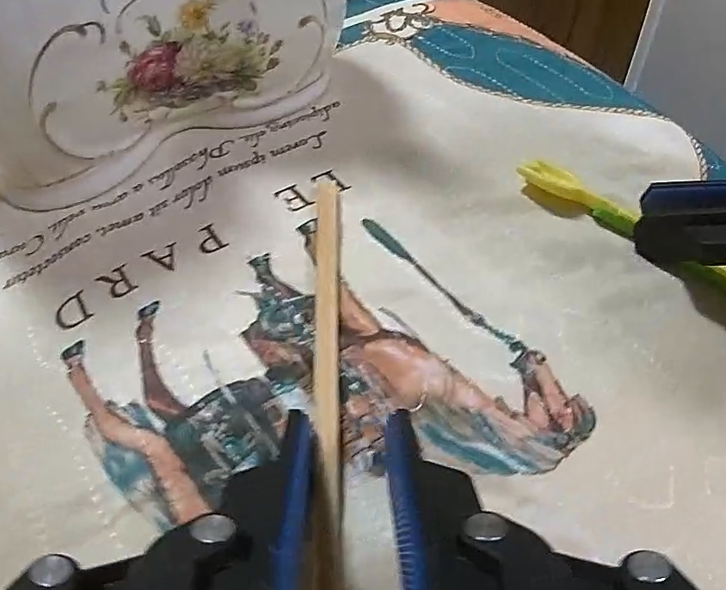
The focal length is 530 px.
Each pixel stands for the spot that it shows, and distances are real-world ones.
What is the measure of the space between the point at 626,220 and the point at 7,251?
22.5 cm

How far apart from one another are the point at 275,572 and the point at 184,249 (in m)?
0.120

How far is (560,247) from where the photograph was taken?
6.75 inches

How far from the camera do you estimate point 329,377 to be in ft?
0.447

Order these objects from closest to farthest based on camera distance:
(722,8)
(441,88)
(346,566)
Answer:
1. (346,566)
2. (441,88)
3. (722,8)

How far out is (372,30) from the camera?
10.46 inches

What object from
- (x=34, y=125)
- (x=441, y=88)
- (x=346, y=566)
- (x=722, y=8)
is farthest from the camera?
(x=722, y=8)

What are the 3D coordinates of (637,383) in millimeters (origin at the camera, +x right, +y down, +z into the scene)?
(81, 26, 140)

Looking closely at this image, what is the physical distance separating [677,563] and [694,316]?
85 millimetres

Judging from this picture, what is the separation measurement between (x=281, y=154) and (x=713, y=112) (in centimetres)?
32.3

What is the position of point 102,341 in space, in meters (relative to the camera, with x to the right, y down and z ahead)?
(-0.077, 0.014, 0.143)

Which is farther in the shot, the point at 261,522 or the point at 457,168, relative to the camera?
the point at 457,168

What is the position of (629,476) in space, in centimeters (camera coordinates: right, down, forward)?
(7.1, 4.8, 12.2)

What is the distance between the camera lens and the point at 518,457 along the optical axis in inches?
4.97

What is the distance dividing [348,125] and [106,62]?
102mm

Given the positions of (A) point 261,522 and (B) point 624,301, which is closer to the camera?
(A) point 261,522

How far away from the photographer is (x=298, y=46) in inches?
7.18

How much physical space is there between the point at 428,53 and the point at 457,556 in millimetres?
243

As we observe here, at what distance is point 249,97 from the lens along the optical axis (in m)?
0.195

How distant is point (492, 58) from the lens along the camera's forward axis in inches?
9.92

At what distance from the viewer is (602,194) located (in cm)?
18.9

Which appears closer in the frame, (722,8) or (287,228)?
(287,228)

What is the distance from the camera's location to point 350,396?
136 mm
